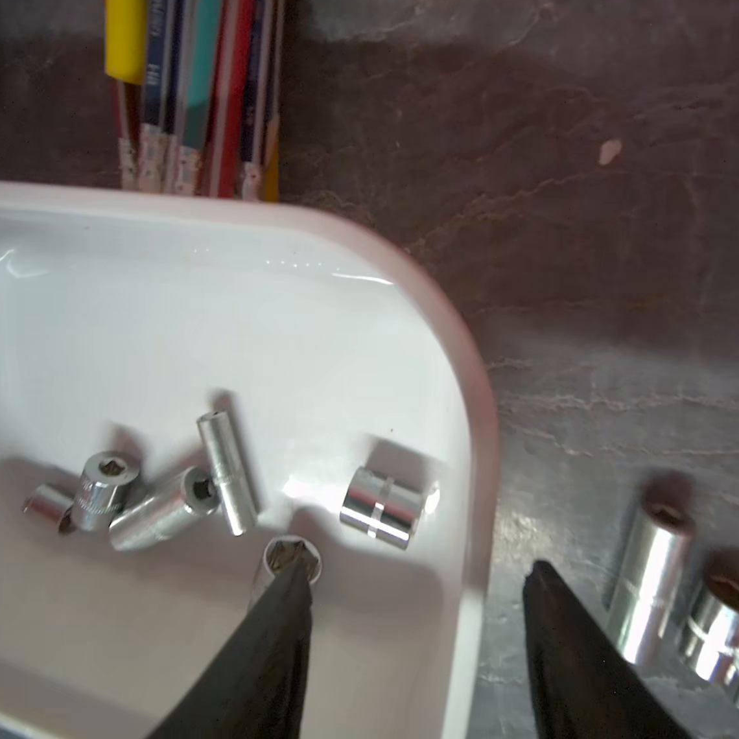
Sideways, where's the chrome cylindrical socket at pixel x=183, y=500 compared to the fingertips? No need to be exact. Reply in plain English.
About 9 cm to the left, I think.
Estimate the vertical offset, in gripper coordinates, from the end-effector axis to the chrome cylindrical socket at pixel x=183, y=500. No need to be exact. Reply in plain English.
The gripper should go 4 cm down.
